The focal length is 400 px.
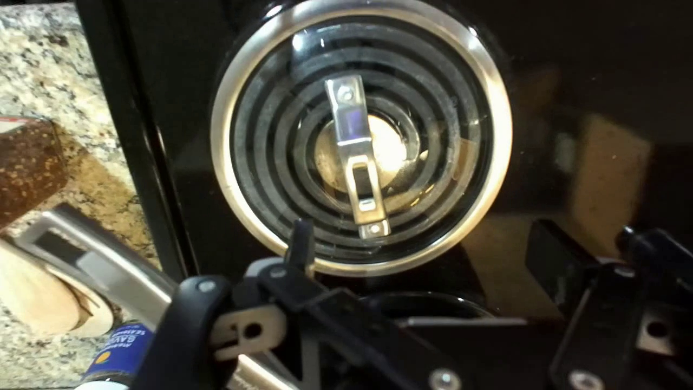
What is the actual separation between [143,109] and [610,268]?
242 millimetres

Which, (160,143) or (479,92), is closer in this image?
(479,92)

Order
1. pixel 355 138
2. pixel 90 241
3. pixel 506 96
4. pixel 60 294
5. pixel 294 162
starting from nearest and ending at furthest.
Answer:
pixel 90 241 < pixel 355 138 < pixel 506 96 < pixel 294 162 < pixel 60 294

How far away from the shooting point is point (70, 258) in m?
0.150

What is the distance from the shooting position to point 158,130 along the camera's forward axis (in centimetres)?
24.3

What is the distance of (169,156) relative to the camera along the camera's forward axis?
0.822ft

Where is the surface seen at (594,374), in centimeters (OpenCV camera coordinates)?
(4.4, 3.2, 7.1)

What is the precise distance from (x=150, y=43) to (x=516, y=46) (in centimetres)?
20.6

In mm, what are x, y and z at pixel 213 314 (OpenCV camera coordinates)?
(-33, 29, 97)

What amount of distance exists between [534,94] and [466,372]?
212 millimetres

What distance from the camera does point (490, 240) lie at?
0.289 metres

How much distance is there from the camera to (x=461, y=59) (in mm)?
215

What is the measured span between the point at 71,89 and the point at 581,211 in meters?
0.372

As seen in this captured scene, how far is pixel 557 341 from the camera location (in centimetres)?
9.0

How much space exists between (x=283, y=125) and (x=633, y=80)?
21.0 cm

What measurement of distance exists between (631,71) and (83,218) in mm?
291

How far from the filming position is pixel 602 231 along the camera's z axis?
288 millimetres

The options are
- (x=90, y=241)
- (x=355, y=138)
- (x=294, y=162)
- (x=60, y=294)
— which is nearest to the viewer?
(x=90, y=241)

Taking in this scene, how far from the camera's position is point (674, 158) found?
26.2cm

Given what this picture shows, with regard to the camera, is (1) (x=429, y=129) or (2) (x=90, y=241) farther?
(1) (x=429, y=129)

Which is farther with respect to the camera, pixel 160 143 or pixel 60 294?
pixel 60 294

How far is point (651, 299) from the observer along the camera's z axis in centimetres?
10.8

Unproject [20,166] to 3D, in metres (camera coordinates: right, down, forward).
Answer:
(-0.218, -0.020, 0.264)
